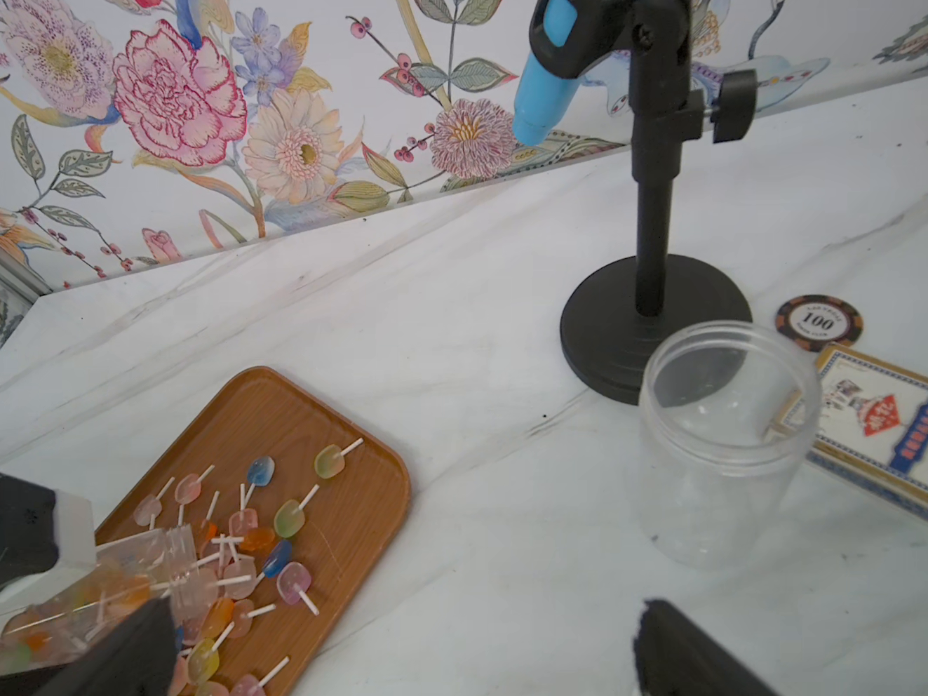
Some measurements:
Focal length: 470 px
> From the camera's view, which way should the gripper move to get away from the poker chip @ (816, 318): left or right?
Left.
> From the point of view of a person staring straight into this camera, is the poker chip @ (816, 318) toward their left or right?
Left.
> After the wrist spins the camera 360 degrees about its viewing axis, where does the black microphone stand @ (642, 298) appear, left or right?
Right.
